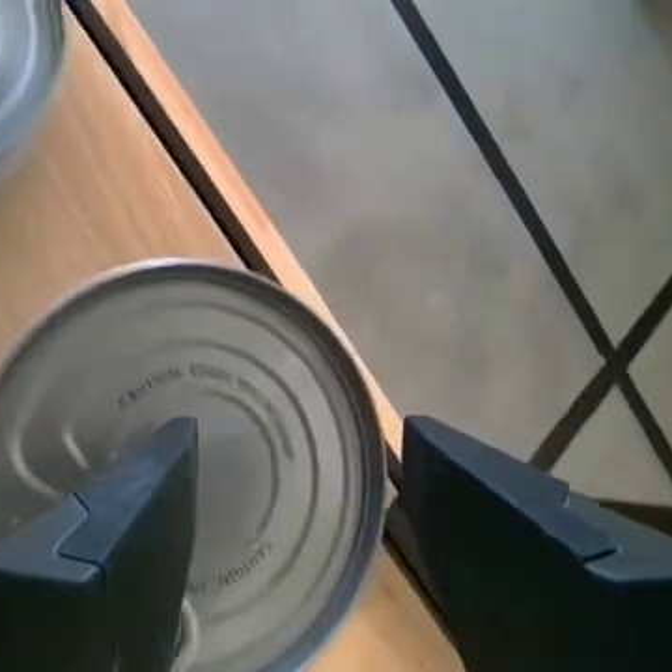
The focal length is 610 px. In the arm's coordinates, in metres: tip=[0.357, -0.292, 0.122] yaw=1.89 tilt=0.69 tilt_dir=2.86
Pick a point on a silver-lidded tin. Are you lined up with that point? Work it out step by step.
Silver-lidded tin: at (245, 448)
Spot straight below the gripper: (270, 442)
Error right in the picture ≈ -0.005 m
Error up in the picture ≈ -0.002 m
Picture right, in the arm's axes = (cos(yaw), sin(yaw)) = (cos(1.89), sin(1.89)) = (-0.314, 0.949)
Picture up, in the arm's axes = (-sin(yaw), cos(yaw)) = (-0.949, -0.314)
Move = error right × picture right + error up × picture up = -0.005 × (-0.314, 0.949) + (-0.002) × (-0.949, -0.314) = (0.003, -0.004) m
New position = tip + move = (0.357, -0.292) + (0.003, -0.004) = (0.360, -0.296) m
Distance to move = √(0.003² + (-0.004)²) = 0.005 m
Lined up (within 0.02 m)? 0.005 < 0.02, so yes
